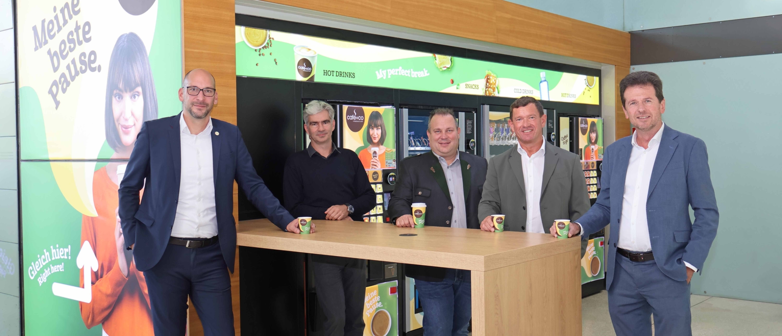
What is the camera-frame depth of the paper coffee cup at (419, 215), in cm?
328.3
